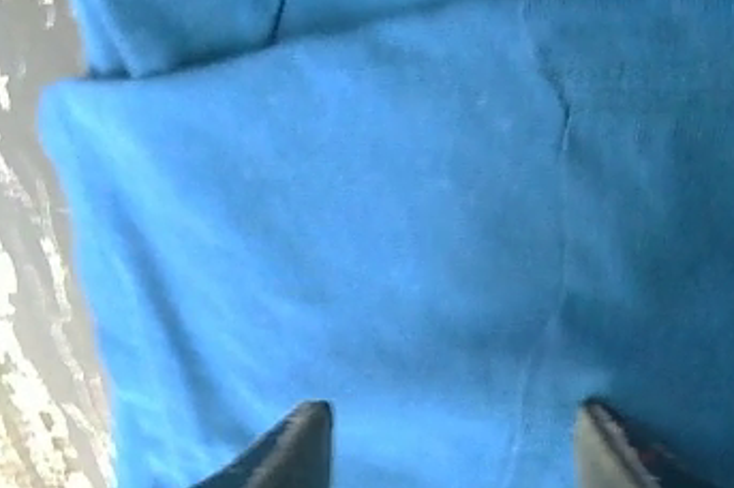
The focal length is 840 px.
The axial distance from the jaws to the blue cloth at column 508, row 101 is 3.3 centimeters.
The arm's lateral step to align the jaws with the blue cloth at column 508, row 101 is 0.9 centimeters right.
